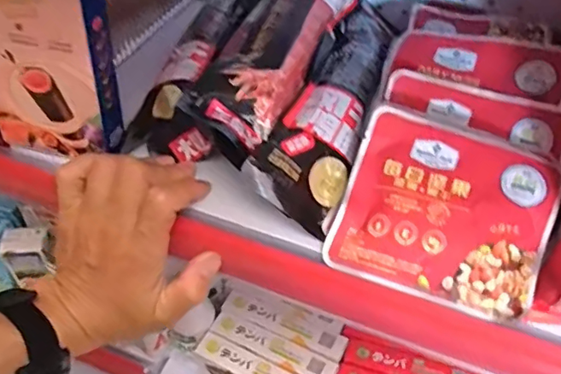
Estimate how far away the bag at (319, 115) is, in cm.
41.9
